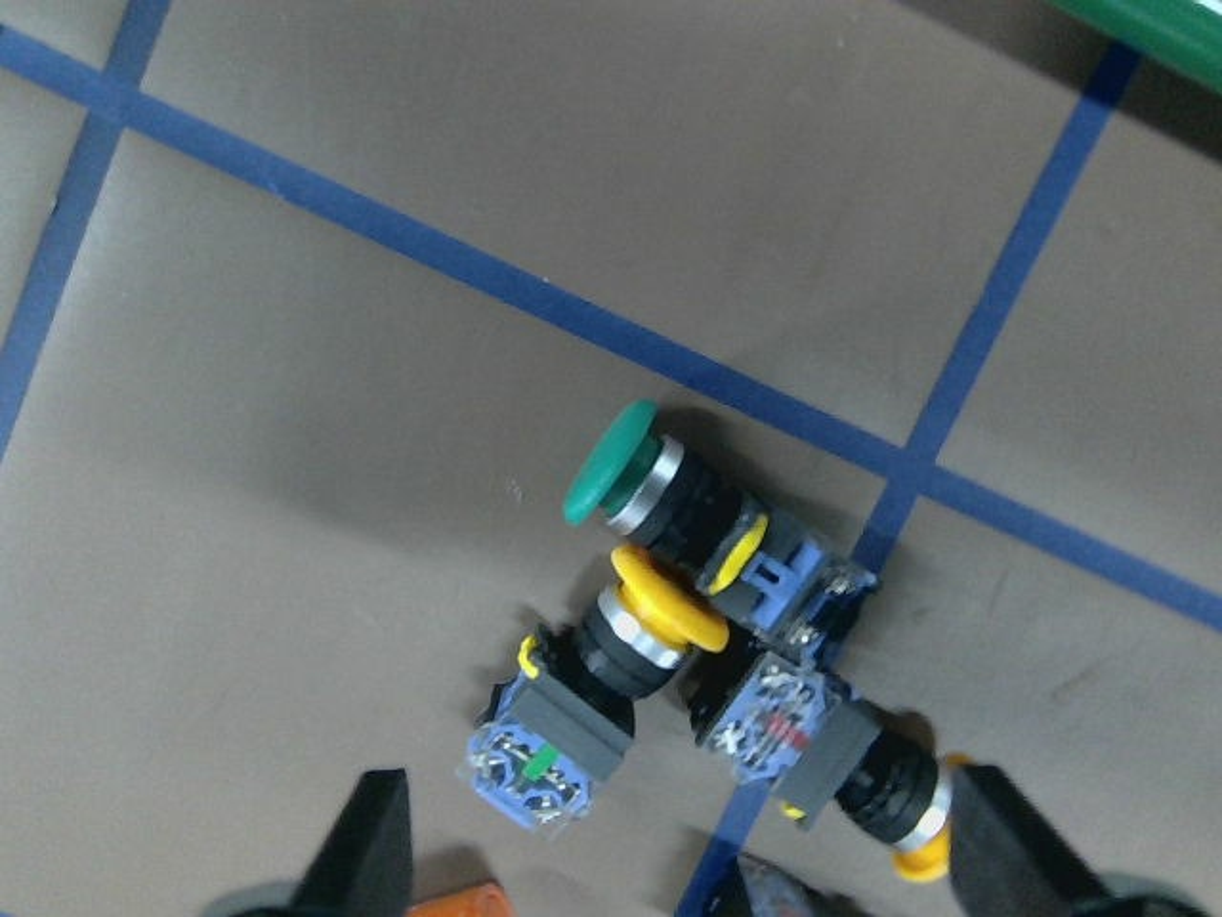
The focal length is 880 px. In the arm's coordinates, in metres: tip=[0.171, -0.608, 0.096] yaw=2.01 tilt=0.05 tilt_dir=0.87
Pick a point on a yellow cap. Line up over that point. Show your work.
Yellow cap: pixel (669, 610)
Where the gripper would land: (658, 647)
Gap right in the image ≈ 0.003 m
Gap up in the image ≈ 0.011 m
Image right, in the arm's axes = (cos(yaw), sin(yaw)) = (cos(2.01), sin(2.01)) = (-0.425, 0.905)
Image up, in the arm's axes = (-sin(yaw), cos(yaw)) = (-0.905, -0.425)
Move = gap right × image right + gap up × image up = 0.003 × (-0.425, 0.905) + 0.011 × (-0.905, -0.425) = (-0.011, -0.002) m
New position = tip + move = (0.171, -0.608) + (-0.011, -0.002) = (0.160, -0.610) m
Distance to move = √((-0.011)² + (-0.002)²) = 0.011 m
Lined up already (within 0.02 m)? 0.011 < 0.02, so yes
